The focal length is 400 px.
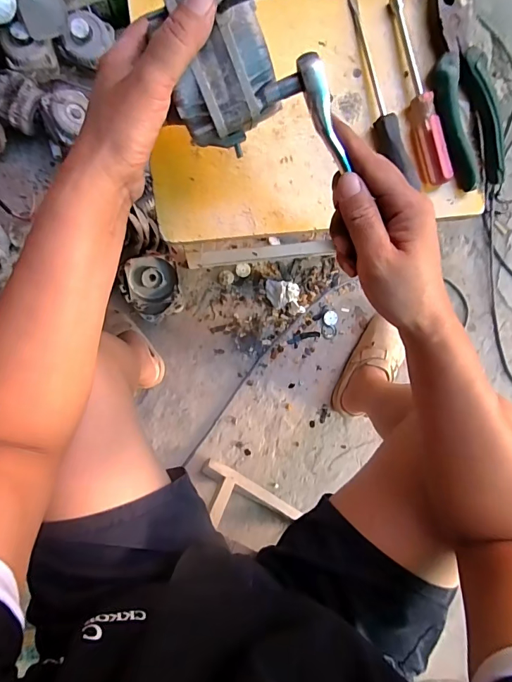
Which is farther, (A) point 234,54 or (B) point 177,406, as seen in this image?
(B) point 177,406

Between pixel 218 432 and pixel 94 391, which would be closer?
pixel 94 391

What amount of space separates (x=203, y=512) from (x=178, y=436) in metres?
0.337

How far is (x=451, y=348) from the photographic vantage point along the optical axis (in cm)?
27.1

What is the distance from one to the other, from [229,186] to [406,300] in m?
0.206

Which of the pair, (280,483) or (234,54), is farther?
(280,483)

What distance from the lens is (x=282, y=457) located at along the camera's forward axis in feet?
2.782

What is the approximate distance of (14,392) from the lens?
0.869 feet

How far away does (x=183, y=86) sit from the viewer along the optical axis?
24.8 centimetres

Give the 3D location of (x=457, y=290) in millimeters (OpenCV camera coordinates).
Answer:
(446, -112, 865)

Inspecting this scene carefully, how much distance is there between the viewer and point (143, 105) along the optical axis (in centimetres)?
23.8

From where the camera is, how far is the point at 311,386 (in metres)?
0.842

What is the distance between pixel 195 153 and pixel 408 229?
216mm

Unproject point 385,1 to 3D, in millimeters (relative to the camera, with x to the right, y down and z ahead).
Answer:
(125, -327, 373)

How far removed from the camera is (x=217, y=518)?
73.9cm

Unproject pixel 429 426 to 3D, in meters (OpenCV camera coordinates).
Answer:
(0.139, 0.069, 0.314)

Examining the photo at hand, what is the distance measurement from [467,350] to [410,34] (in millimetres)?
323

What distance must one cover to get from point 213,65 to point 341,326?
2.112ft

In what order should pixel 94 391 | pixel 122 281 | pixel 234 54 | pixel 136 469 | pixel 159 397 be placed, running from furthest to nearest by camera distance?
pixel 159 397
pixel 122 281
pixel 136 469
pixel 94 391
pixel 234 54

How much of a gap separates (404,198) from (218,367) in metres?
0.609

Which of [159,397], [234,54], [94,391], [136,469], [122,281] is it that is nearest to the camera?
[234,54]

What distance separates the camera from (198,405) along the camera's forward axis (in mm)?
819

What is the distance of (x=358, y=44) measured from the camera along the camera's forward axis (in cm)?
37.4
